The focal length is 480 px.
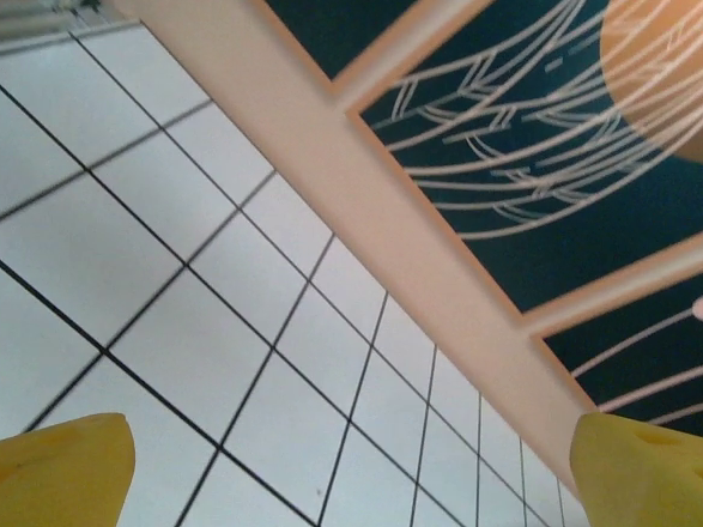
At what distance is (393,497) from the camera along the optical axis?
42.2 centimetres

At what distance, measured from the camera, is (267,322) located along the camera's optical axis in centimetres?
41.1

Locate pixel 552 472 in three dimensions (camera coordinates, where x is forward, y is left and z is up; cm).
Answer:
(69.6, -29.6, -30.8)

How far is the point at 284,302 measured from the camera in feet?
1.442

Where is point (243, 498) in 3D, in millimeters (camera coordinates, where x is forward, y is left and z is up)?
(315, 72, -158)

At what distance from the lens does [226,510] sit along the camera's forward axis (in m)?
0.302

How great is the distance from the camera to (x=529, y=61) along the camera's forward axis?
42.8 cm

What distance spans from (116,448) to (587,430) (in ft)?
0.291

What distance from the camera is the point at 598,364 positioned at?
590 mm

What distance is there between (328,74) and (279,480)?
1.225 ft

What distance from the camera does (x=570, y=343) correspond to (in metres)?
0.582

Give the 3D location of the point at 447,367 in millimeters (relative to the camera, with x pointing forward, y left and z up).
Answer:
(611, -123, -133)

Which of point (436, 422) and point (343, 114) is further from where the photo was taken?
point (436, 422)

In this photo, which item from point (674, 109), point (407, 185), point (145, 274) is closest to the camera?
point (145, 274)

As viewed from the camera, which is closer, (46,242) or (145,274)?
(46,242)

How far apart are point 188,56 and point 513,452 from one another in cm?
62.7

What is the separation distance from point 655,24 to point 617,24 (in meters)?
0.029

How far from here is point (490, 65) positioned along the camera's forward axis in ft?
1.435

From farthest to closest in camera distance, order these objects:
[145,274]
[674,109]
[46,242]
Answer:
1. [674,109]
2. [145,274]
3. [46,242]

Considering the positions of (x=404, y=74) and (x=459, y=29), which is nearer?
(x=459, y=29)

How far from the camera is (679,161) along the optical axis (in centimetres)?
44.4

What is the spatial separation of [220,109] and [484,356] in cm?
44.2

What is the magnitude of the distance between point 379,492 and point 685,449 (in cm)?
38.0
